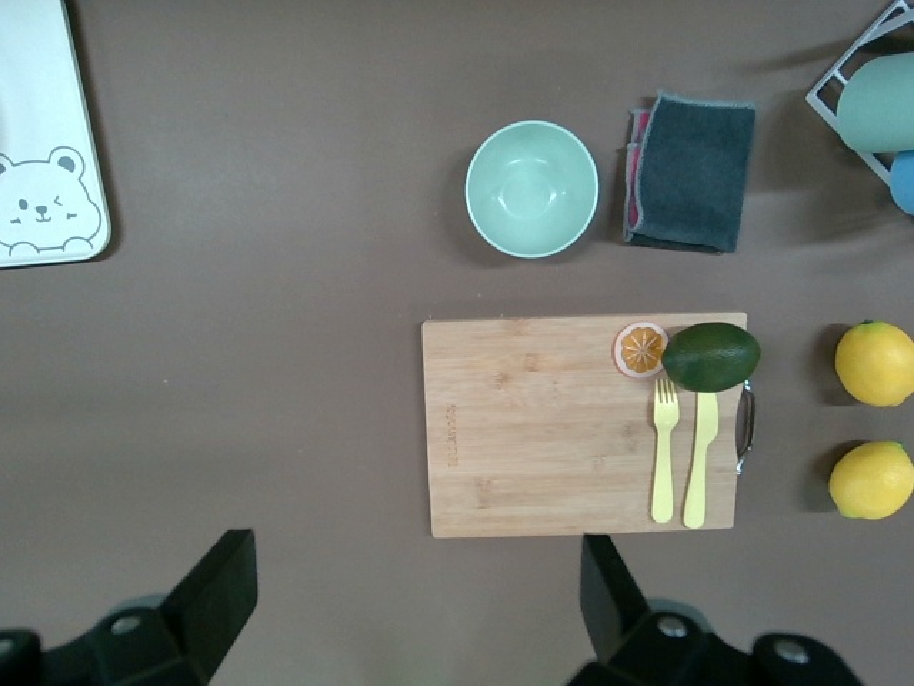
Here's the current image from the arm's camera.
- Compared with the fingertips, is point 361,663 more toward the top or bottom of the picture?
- bottom
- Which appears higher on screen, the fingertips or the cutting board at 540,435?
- the cutting board at 540,435
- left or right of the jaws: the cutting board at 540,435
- right
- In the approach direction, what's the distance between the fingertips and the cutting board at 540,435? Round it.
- 41 centimetres
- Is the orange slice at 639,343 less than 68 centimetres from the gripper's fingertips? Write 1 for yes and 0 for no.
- 1
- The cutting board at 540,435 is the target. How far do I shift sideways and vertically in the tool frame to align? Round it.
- right 10 centimetres / down 8 centimetres
